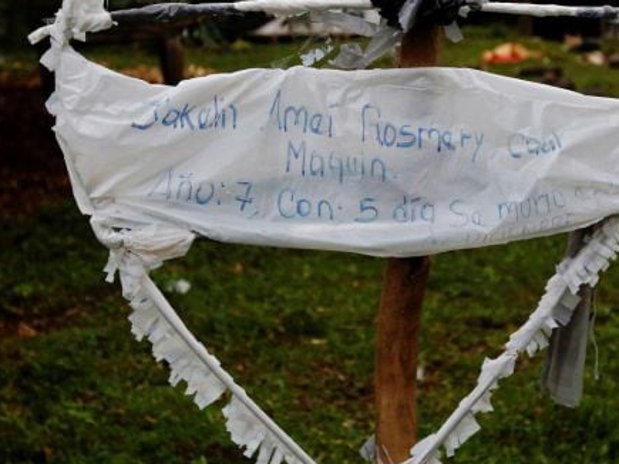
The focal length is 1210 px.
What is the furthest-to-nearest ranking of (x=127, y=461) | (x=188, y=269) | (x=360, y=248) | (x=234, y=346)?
(x=188, y=269), (x=234, y=346), (x=127, y=461), (x=360, y=248)

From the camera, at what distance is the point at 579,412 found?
494cm

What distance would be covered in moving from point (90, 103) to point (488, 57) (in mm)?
12514

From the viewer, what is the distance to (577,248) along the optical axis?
8.99 feet

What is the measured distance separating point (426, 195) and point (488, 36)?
16740 millimetres

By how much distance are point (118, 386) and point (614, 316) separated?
8.04 feet

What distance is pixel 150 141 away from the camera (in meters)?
2.43

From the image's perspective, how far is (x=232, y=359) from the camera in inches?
221

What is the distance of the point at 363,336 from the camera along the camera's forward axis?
588cm

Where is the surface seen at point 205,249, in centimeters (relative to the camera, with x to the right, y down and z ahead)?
(-62, 10, 734)

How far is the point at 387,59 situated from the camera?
4.36 meters

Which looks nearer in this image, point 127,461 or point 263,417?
point 263,417

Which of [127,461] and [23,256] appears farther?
[23,256]

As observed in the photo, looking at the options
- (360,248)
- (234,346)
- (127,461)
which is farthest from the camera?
(234,346)

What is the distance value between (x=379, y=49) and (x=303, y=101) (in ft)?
0.67

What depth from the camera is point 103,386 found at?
5306 millimetres

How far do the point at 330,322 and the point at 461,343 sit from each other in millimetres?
677

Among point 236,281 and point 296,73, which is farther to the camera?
point 236,281

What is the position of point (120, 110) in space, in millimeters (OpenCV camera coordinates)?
(-372, -241, 2417)

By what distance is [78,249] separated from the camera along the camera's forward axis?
280 inches

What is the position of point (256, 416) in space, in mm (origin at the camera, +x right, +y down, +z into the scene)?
(-107, 382, 2582)

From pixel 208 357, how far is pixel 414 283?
471 millimetres

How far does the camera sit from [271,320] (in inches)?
236
